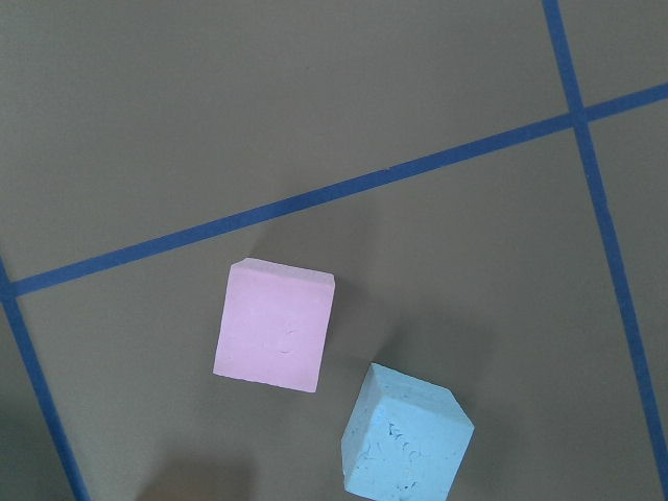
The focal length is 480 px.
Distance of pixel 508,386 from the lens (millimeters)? About 335 millimeters.
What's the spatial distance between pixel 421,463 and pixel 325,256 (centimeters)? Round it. About 14 centimeters.
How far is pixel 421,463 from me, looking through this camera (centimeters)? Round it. About 28 centimeters.
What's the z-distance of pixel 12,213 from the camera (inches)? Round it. About 12 inches.
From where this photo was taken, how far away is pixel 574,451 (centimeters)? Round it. About 34 centimeters.
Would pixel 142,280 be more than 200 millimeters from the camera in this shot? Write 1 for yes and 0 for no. 1
